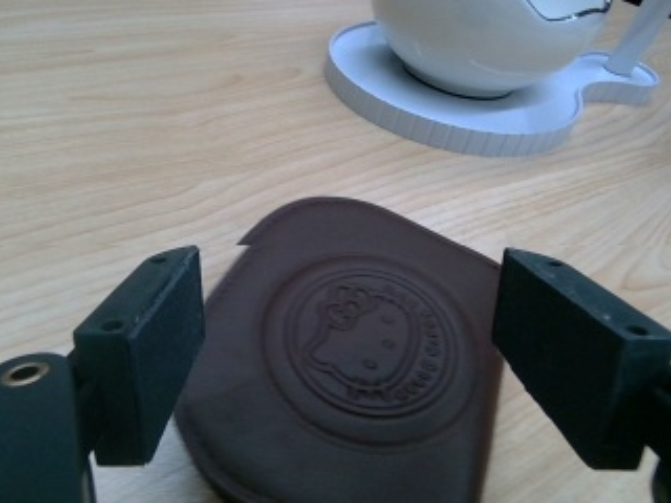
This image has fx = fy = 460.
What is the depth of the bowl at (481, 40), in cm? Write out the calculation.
Real size ≈ 10.3 cm
Edges: (393, 49), (583, 49)
Size in pixels = 583 - 393 = 190 px
Depth = focal length * real size / size in pixels = 460 * 10.3 / 190 = 24.9 cm
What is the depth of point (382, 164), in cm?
23.7
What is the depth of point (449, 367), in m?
0.122
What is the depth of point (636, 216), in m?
0.234
